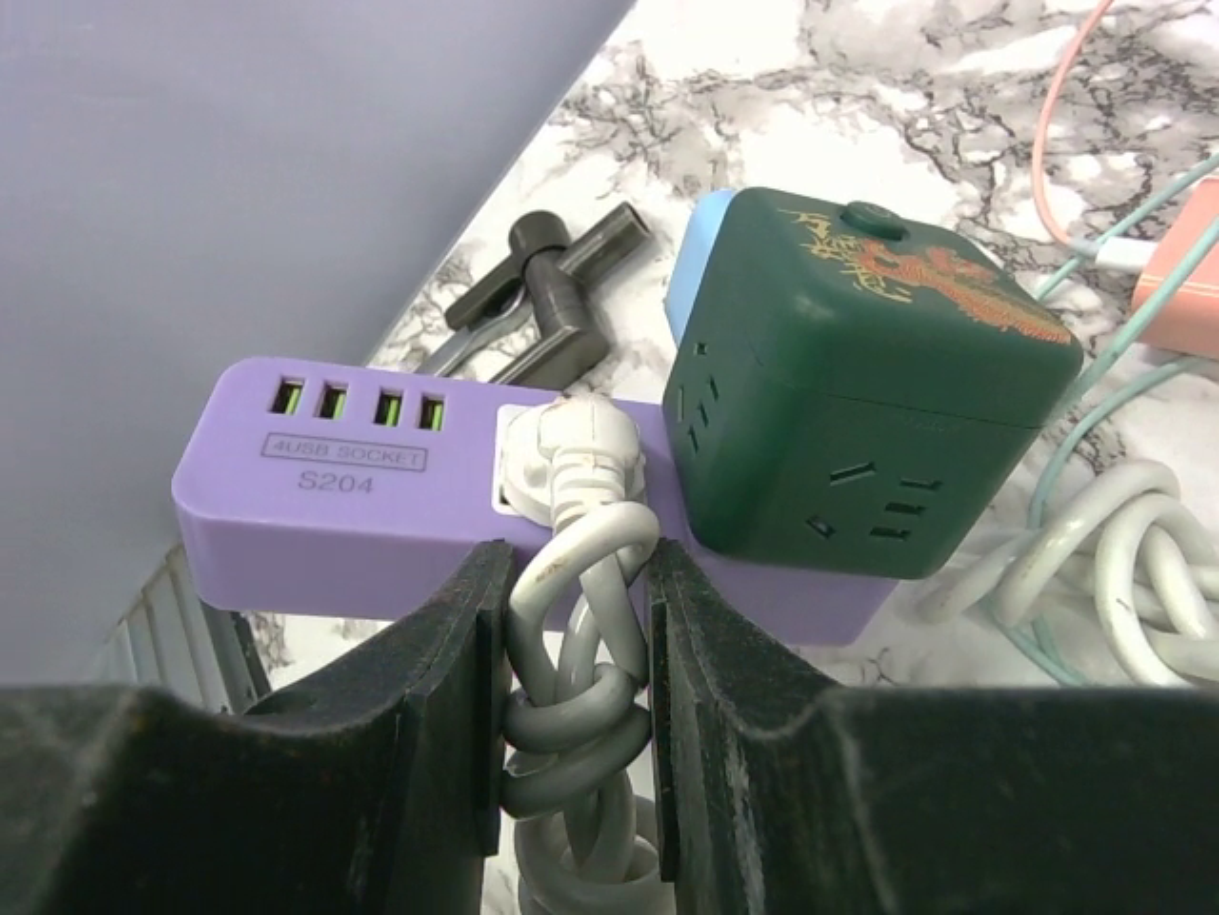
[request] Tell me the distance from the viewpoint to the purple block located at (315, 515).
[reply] Roughly 14.4 centimetres from the viewpoint.
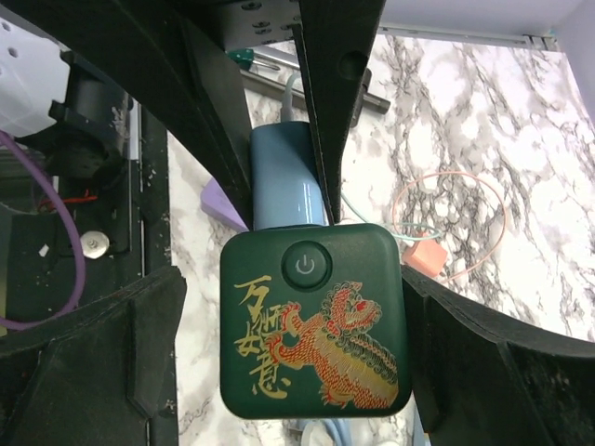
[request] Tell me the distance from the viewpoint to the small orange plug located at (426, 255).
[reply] Roughly 45.4 centimetres from the viewpoint.
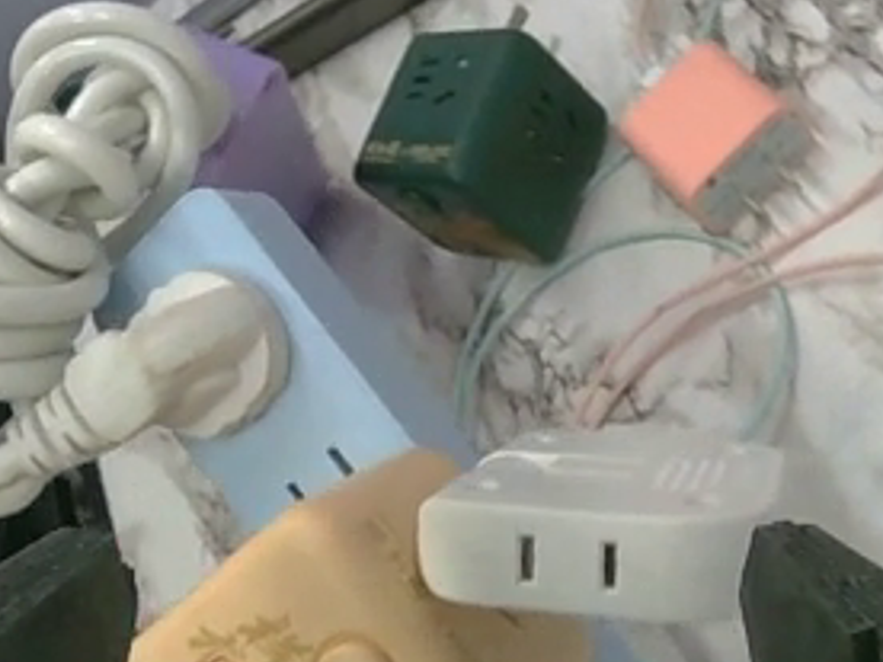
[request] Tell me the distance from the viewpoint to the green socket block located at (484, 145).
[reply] Roughly 38.5 centimetres from the viewpoint.
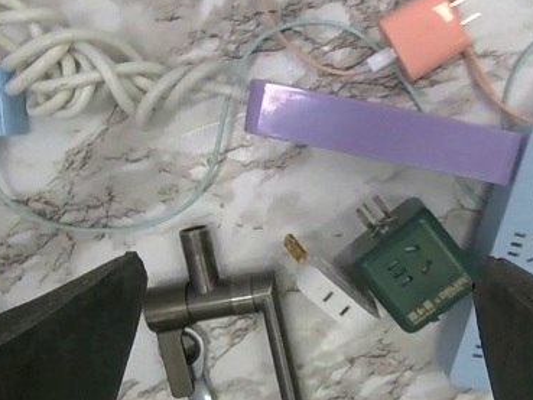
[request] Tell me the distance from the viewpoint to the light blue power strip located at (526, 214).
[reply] Roughly 34.2 centimetres from the viewpoint.
